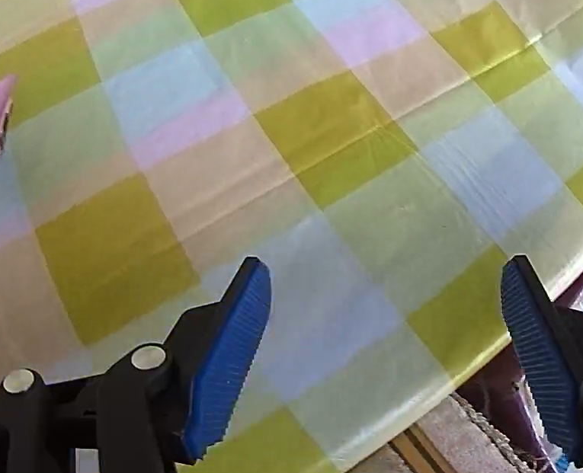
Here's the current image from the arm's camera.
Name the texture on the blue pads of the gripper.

Fine parallel ridges.

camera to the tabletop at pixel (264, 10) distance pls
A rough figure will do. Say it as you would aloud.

nine inches

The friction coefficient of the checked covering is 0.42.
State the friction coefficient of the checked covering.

0.42

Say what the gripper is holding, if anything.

Nothing; it's open and empty.

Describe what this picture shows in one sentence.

A black gripper with blue ribbed finger pads is open over a shiny checked covering in green, beige, pale blue and lilac, with a patterned rug partly visible below its edge.

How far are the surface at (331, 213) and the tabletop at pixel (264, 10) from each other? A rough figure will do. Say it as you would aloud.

five inches

